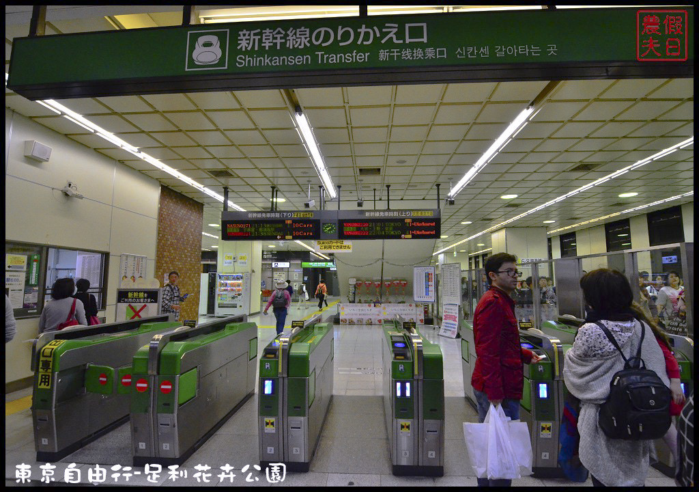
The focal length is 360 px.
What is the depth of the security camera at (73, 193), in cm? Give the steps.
Edge pixels: (61, 189), (83, 198)
Actual size ≈ 38.9 cm
Size in pixels = √((83 − 61)² + (198 − 189)²) = 24 px
Depth = focal length × actual size / size in pixels = 360 × 38.9 / 24 = 583.5 cm
